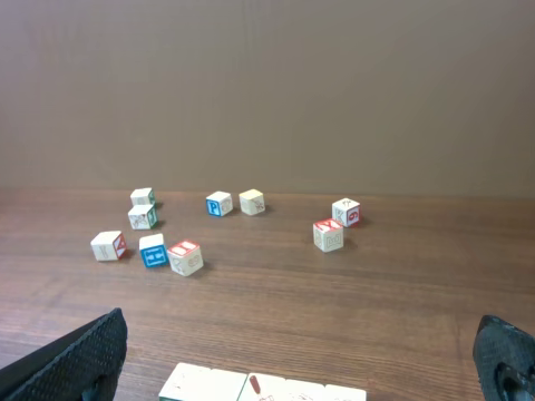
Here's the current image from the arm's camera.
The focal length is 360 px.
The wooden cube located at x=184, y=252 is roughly 42 mm across.
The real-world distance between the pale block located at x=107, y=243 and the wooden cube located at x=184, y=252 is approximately 122 mm.
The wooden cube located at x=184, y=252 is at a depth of 440 mm.
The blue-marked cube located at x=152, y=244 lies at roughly 462 mm from the camera.
